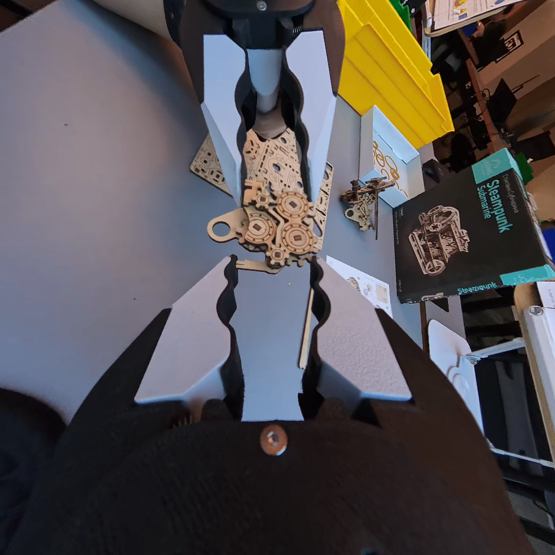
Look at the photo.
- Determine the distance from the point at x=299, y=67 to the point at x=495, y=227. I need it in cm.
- Estimated: 32.0cm.
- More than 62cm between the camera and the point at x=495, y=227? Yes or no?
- No
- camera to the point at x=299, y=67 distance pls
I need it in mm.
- It's roughly 139mm from the lens.
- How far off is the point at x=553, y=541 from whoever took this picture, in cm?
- Estimated at 109.6cm.
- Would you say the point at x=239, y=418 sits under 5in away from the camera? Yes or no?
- No
